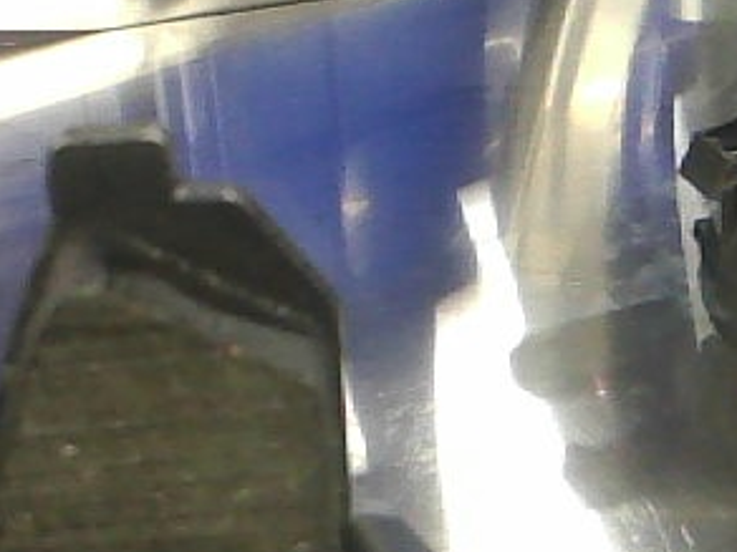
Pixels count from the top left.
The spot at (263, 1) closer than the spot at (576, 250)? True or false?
False.
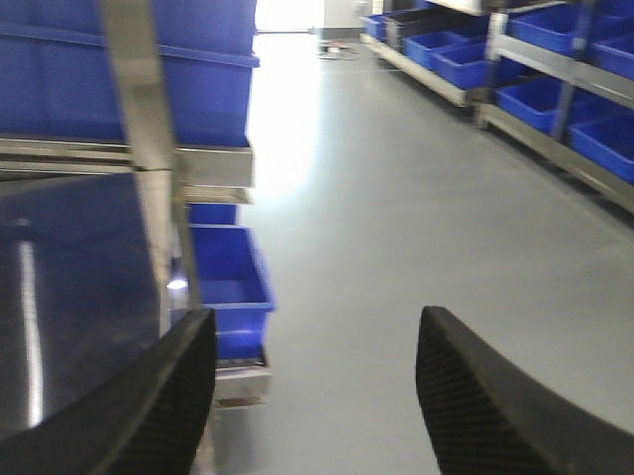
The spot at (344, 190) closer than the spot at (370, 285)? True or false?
False.
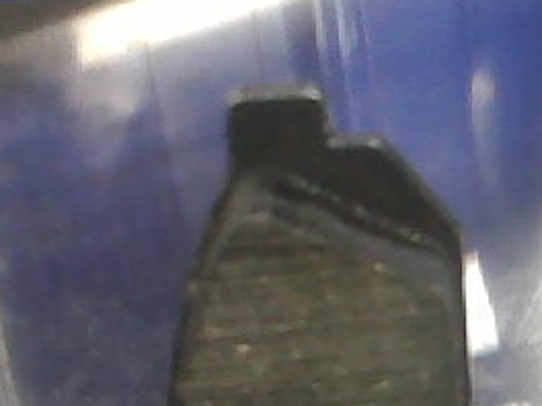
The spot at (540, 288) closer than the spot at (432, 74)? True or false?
True.
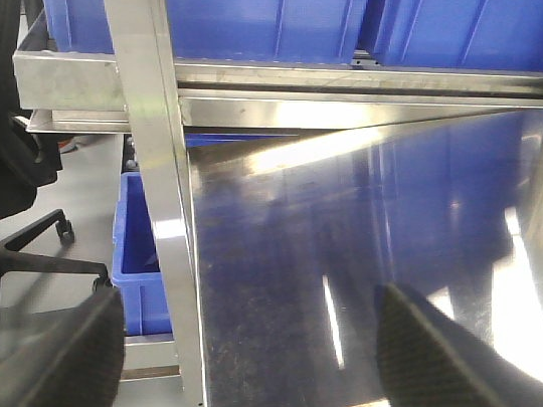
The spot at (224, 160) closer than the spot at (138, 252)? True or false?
True.
